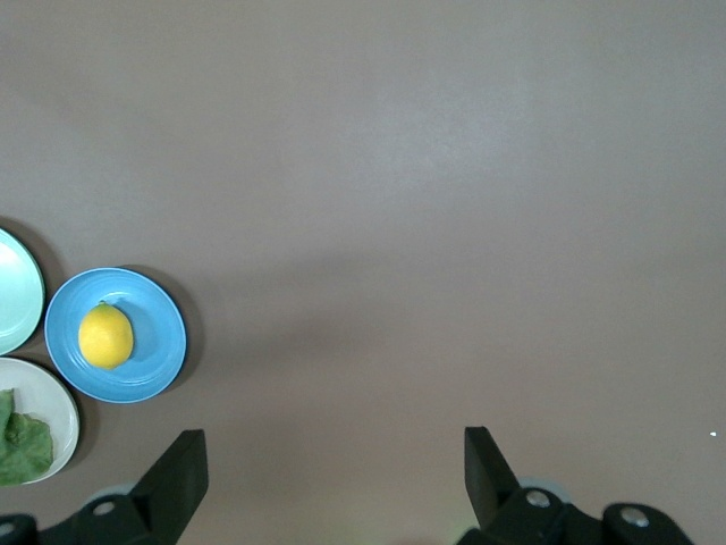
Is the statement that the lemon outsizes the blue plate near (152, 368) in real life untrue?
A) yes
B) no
A
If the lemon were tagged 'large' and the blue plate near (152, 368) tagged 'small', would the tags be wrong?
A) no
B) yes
B
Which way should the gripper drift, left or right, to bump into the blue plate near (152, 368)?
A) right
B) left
B
